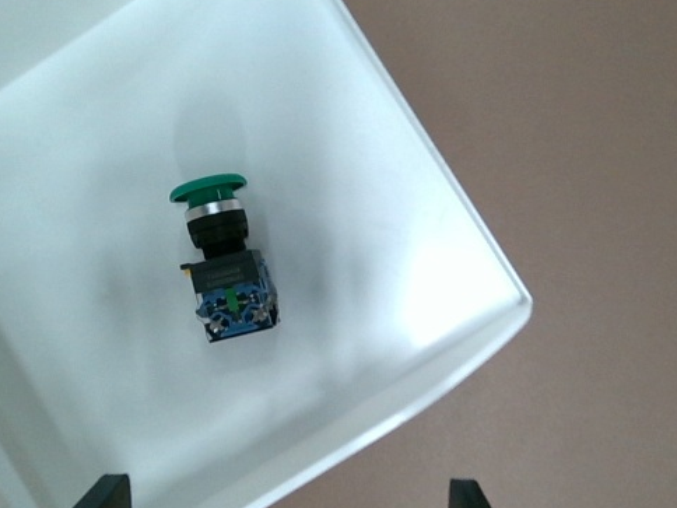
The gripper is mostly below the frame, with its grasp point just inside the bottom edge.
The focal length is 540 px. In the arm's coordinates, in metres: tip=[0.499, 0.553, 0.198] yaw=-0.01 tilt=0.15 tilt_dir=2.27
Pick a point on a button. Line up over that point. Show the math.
Button: pixel (218, 258)
Going straight down, the gripper lands at: (333, 400)
Offset right in the picture ≈ -0.052 m
Offset up in the picture ≈ 0.077 m
Picture right, in the arm's axes = (cos(yaw), sin(yaw)) = (cos(-0.01), sin(-0.01)) = (1.000, -0.010)
Picture up, in the arm's axes = (-sin(yaw), cos(yaw)) = (0.010, 1.000)
Move = offset right × picture right + offset up × picture up = -0.052 × (1.000, -0.010) + 0.077 × (0.010, 1.000) = (-0.051, 0.078) m
New position = tip + move = (0.499, 0.553) + (-0.051, 0.078) = (0.448, 0.631) m
Distance to move = √((-0.051)² + 0.078²) = 0.093 m
Already lined up (within 0.02 m)? 0.093 ≥ 0.02, so no
